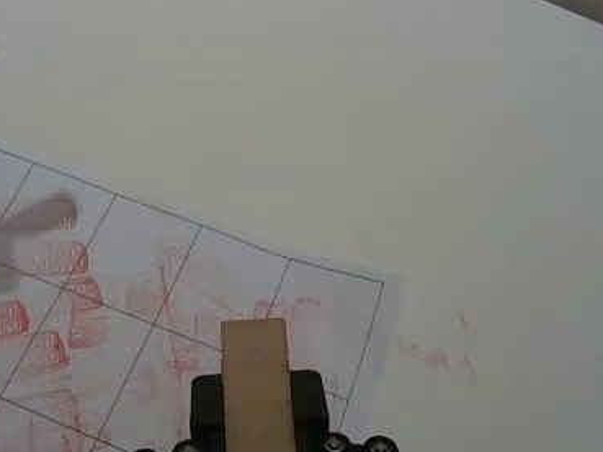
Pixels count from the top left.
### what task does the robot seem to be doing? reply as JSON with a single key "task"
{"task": "stamping red marks onto a gridded sheet of paper"}

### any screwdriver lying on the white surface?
No, no screwdriver there.

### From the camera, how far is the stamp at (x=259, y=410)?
roughly 15.9 cm

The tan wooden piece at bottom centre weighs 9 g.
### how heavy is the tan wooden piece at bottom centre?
9 g

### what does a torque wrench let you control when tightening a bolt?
How much torque is applied.

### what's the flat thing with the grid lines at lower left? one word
Paper

